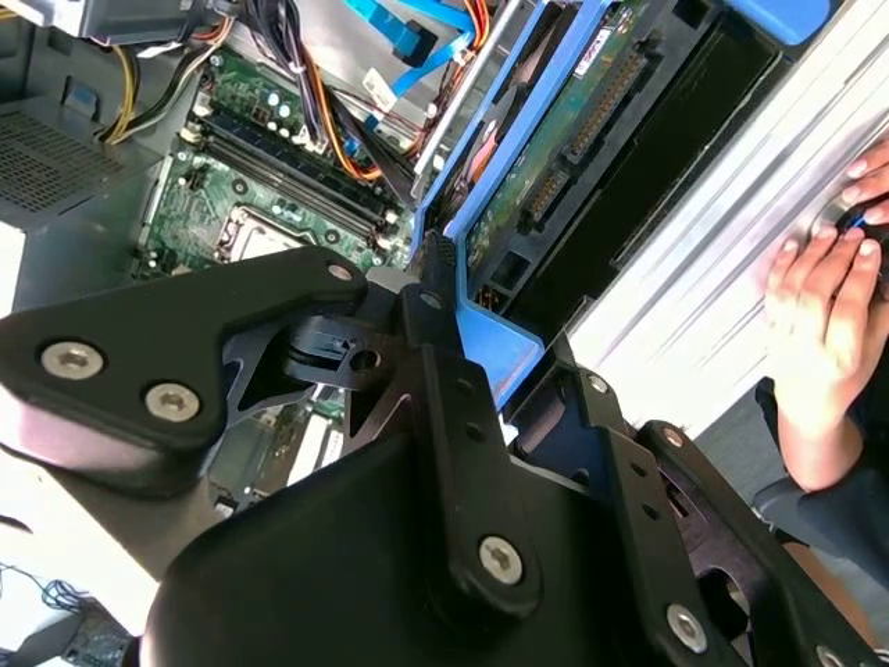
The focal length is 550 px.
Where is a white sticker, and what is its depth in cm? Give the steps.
Location: (375, 84)
Opposite edges: (366, 73), (391, 107)
Size in pixels = √((391 − 366)² + (107 − 73)²) = 42 px
Physical size ≈ 2.5 cm
Depth = focal length × physical size ÷ size in pixels = 550 × 2.5 ÷ 42 = 32.7 cm
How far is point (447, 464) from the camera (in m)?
0.075
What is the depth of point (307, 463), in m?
0.457
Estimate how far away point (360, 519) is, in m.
0.070
